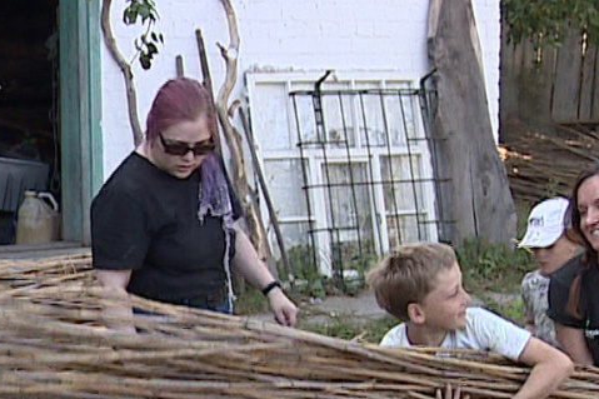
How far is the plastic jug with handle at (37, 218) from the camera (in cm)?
1021.9
